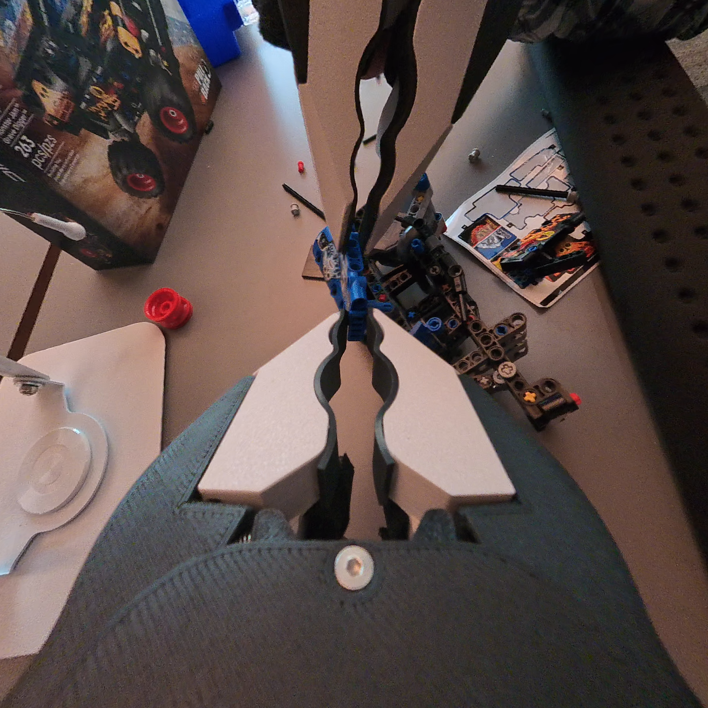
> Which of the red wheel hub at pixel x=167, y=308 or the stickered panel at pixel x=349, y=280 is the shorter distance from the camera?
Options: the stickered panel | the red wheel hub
the stickered panel
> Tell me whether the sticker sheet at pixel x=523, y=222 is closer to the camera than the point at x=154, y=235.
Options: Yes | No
Yes
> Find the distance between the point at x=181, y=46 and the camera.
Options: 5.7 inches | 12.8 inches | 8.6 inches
12.8 inches
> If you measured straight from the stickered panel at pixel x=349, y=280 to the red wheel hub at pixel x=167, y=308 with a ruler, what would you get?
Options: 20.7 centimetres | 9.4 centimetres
20.7 centimetres
